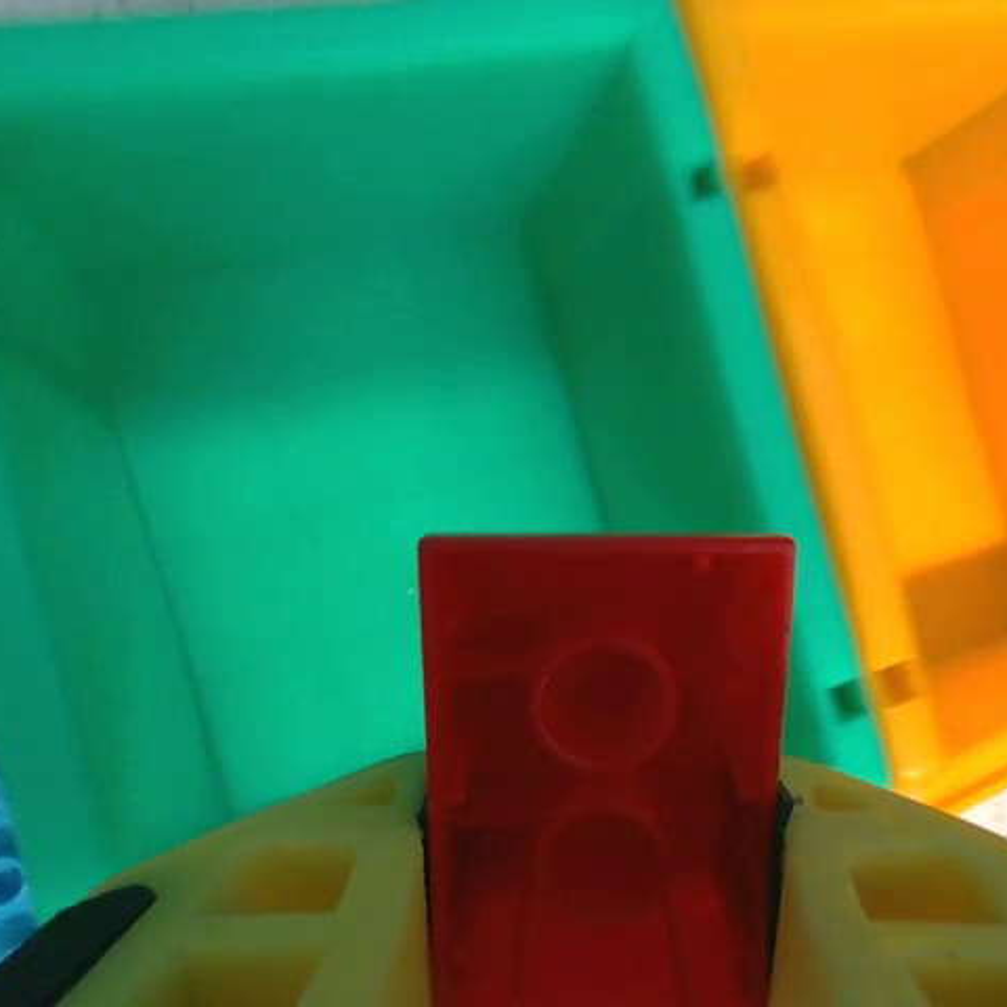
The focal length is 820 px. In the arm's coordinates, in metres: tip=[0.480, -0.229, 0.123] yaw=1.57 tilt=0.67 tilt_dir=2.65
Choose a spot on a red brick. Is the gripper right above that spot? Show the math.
Red brick: pixel (607, 724)
Going straight down, the gripper lands at: (602, 802)
Gap right in the image ≈ -0.008 m
Gap up in the image ≈ 0.013 m
Image right, in the arm's axes = (cos(yaw), sin(yaw)) = (cos(1.57), sin(1.57)) = (0.001, 1.000)
Image up, in the arm's axes = (-sin(yaw), cos(yaw)) = (-1.000, 0.001)
Move = gap right × image right + gap up × image up = -0.008 × (0.001, 1.000) + 0.013 × (-1.000, 0.001) = (-0.013, -0.008) m
Target = tip + move = (0.480, -0.229) + (-0.013, -0.008) = (0.467, -0.237) m
Length of the move = √((-0.013)² + (-0.008)²) = 0.015 m
Lined up (within 0.02 m)? 0.015 < 0.02, so yes
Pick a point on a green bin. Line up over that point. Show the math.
Green bin: pixel (47, 315)
Going straight down, the gripper lands at: (602, 802)
Gap right in the image ≈ -0.076 m
Gap up in the image ≈ 0.069 m
Image right, in the arm's axes = (cos(yaw), sin(yaw)) = (cos(1.57), sin(1.57)) = (0.001, 1.000)
Image up, in the arm's axes = (-sin(yaw), cos(yaw)) = (-1.000, 0.001)
Move = gap right × image right + gap up × image up = -0.076 × (0.001, 1.000) + 0.069 × (-1.000, 0.001) = (-0.069, -0.076) m
Target = tip + move = (0.480, -0.229) + (-0.069, -0.076) = (0.411, -0.305) m
Length of the move = √((-0.069)² + (-0.076)²) = 0.103 m
Lined up before the move (within 0.02 m)? 0.103 ≥ 0.02, so no
